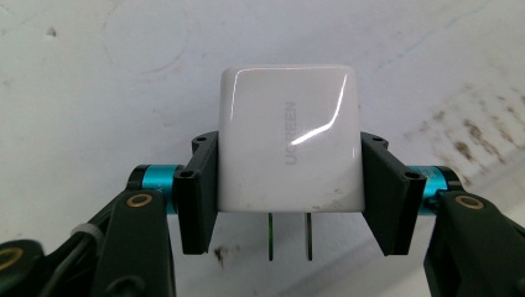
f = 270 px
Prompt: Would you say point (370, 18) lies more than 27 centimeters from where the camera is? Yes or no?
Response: no

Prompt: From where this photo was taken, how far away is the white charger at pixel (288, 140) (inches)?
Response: 3.7

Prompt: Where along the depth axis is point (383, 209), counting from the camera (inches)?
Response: 3.3

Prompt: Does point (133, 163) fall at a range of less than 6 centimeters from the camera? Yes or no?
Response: no

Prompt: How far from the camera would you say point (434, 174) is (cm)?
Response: 8.2

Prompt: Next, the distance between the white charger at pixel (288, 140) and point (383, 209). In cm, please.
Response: 3.7

